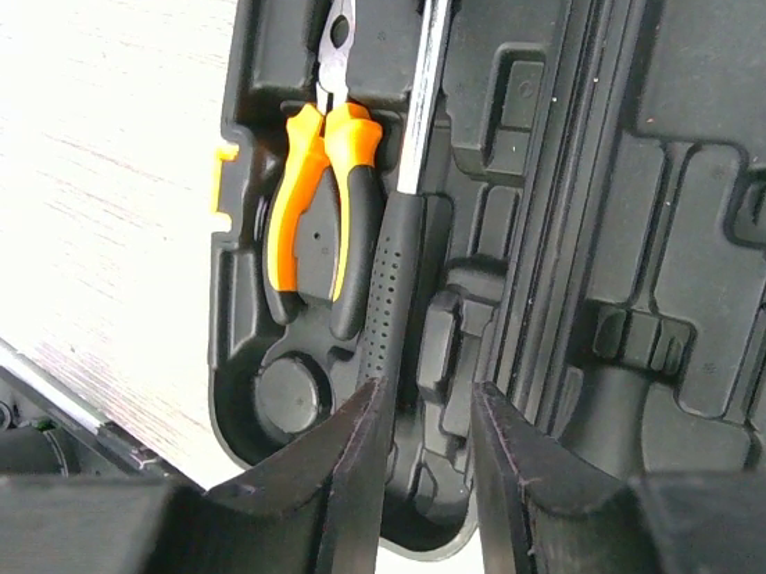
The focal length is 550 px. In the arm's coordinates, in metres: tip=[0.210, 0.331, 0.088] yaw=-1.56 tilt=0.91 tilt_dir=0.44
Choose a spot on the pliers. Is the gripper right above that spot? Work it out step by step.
Pliers: at (335, 133)
Where the gripper would land: (491, 369)
Error right in the picture ~ -0.064 m
Error up in the picture ~ 0.088 m
Picture right, in the arm's axes = (cos(yaw), sin(yaw)) = (cos(-1.56), sin(-1.56)) = (0.011, -1.000)
Picture up, in the arm's axes = (-sin(yaw), cos(yaw)) = (1.000, 0.011)
Move = error right * picture right + error up * picture up = -0.064 * (0.011, -1.000) + 0.088 * (1.000, 0.011) = (0.087, 0.065) m
Goal = tip + move = (0.210, 0.331) + (0.087, 0.065) = (0.297, 0.396) m
Distance to move = sqrt(0.087**2 + 0.065**2) = 0.109 m
Lined up (within 0.02 m)? 0.109 >= 0.02, so no
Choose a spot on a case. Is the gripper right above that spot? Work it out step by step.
Case: at (655, 180)
Where the gripper would land: (491, 369)
Error right in the picture ~ 0.052 m
Error up in the picture ~ 0.059 m
Picture right, in the arm's axes = (cos(yaw), sin(yaw)) = (cos(-1.56), sin(-1.56)) = (0.011, -1.000)
Picture up, in the arm's axes = (-sin(yaw), cos(yaw)) = (1.000, 0.011)
Move = error right * picture right + error up * picture up = 0.052 * (0.011, -1.000) + 0.059 * (1.000, 0.011) = (0.060, -0.051) m
Goal = tip + move = (0.210, 0.331) + (0.060, -0.051) = (0.270, 0.280) m
Distance to move = sqrt(0.060**2 + (-0.051)**2) = 0.079 m
Lined up (within 0.02 m)? 0.079 >= 0.02, so no
